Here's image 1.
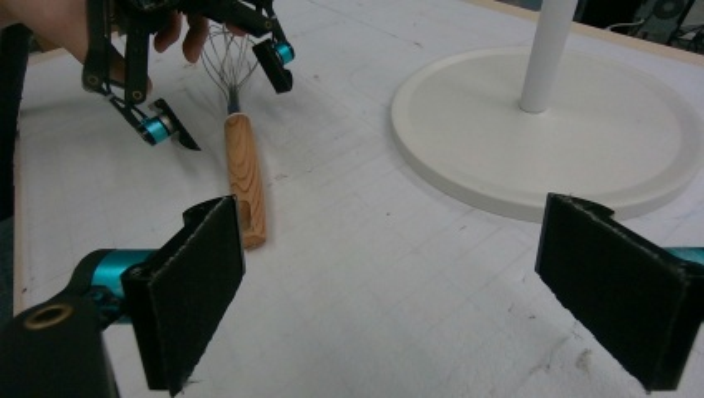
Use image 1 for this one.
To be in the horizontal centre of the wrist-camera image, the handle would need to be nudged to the right.
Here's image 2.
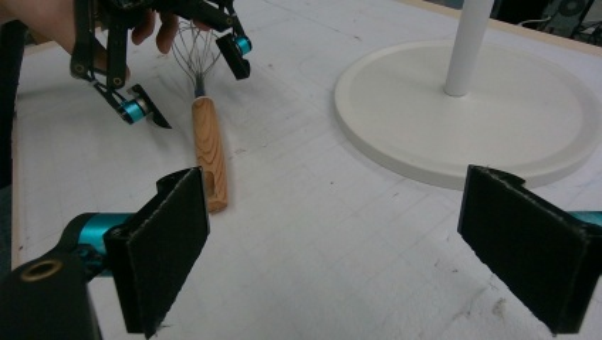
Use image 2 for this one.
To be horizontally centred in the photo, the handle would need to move right.
